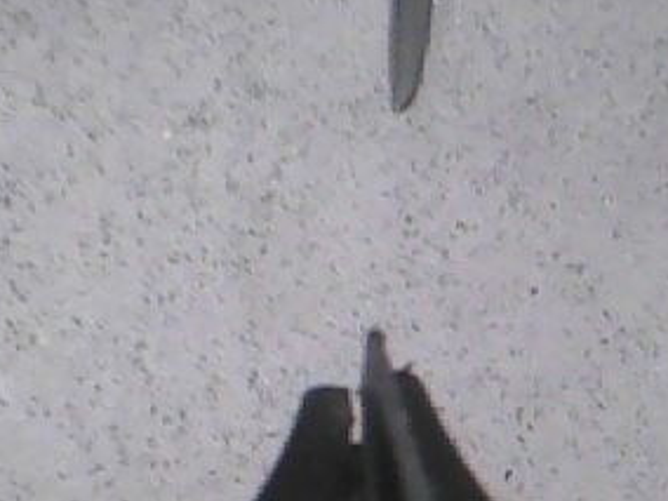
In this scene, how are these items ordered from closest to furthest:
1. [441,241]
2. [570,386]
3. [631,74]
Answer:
[570,386] → [441,241] → [631,74]

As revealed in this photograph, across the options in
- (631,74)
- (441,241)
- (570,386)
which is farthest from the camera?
(631,74)

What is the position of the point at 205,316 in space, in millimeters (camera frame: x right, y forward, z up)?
(-35, 317, -18)

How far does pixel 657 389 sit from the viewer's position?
31.1 centimetres

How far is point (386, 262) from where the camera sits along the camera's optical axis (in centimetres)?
32.7

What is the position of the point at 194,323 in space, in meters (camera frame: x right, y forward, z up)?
(-0.038, 0.315, -0.019)

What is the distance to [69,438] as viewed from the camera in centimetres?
29.8

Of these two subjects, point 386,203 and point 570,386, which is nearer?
point 570,386

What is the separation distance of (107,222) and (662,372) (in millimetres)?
159

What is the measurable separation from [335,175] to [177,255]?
5.3cm

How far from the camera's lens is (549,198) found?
34.1 centimetres

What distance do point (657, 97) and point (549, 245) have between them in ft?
0.22

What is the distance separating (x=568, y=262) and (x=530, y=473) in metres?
0.06

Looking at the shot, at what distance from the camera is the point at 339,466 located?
9.6cm

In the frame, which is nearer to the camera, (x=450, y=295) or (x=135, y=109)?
(x=450, y=295)

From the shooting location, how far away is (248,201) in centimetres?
33.6

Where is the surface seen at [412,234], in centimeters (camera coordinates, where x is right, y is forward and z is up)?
(2.3, 33.3, 0.5)

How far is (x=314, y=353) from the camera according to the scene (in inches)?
12.29

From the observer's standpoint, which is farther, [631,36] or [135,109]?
[631,36]

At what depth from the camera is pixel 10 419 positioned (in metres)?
0.30

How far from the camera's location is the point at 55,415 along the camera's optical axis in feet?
0.99

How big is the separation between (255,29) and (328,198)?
0.07m

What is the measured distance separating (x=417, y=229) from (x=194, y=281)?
0.07m
